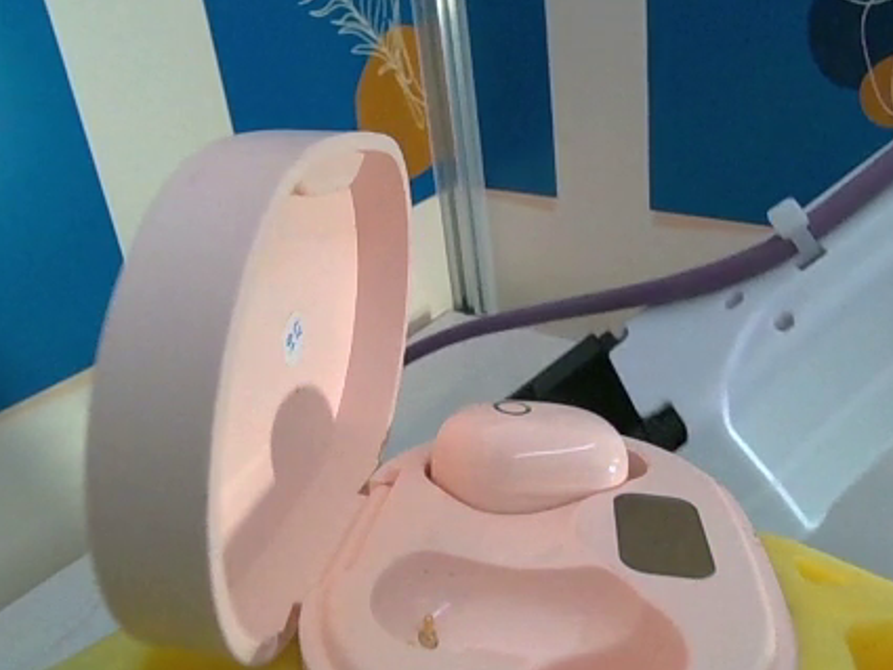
Question: Which way would a fan aimed from the lid at the seated pink earbud seen at <511, 456> push the air, left or right as seen by the camera?
Answer: right

Question: If a grayscale depth render shows close things white and distant things black, which would be blacker, the lid or the seated pink earbud seen at <511, 456>?
Answer: the seated pink earbud

Question: In the OpenGL convention, where the camera looks down the negative z axis, which object has a z value nearer to zero, the lid or the seated pink earbud seen at <511, 456>?
Answer: the lid

Question: To shift a digital zoom from framing the lid to framing the seated pink earbud seen at <511, 456>, which horizontal direction must the view pan in the image, right or left?
Answer: right

Question: To centre the pink charging case seen at <601, 639> in a zoomed-in view, which direction should the image itself be dragged, left or right?
Answer: left

